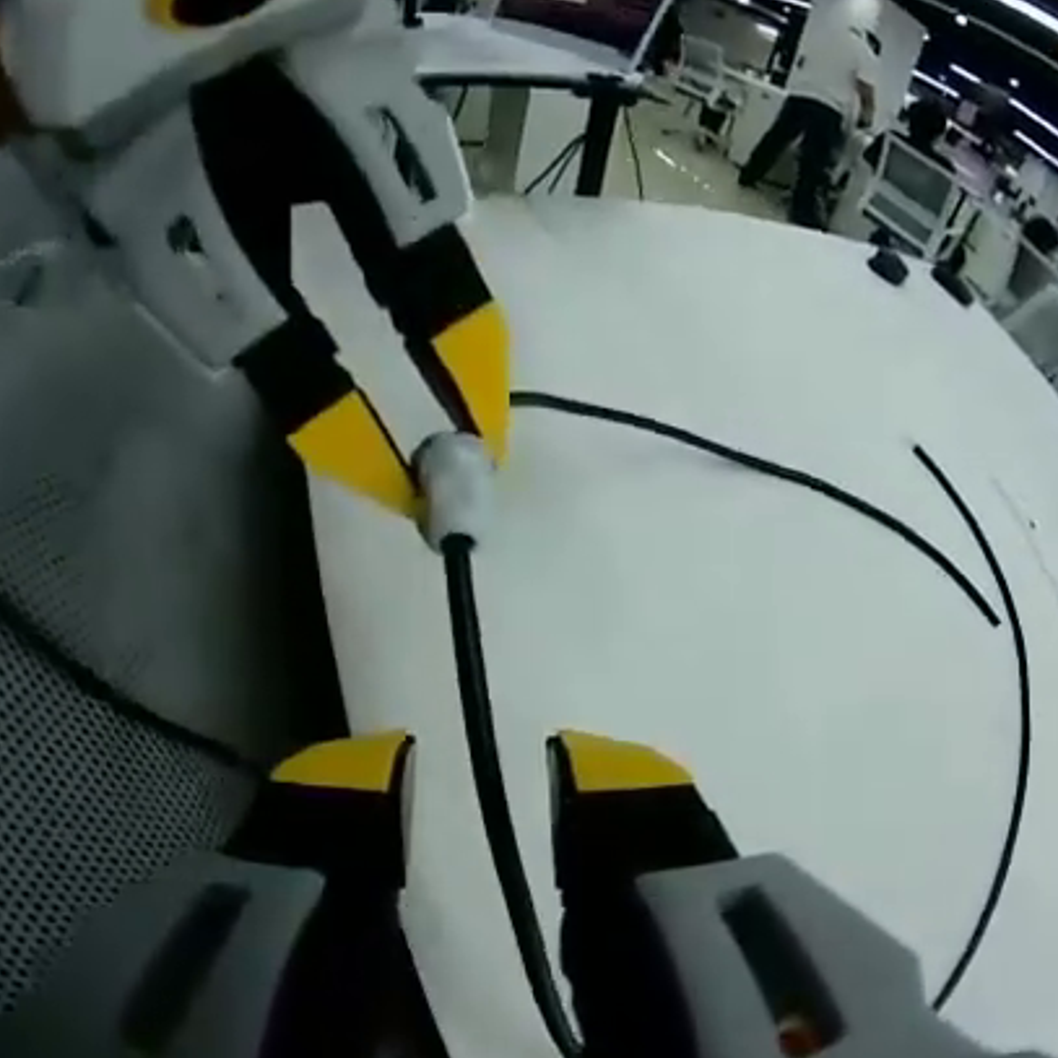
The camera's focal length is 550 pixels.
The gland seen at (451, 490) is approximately 2 cm in width.
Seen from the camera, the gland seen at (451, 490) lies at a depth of 13 cm.
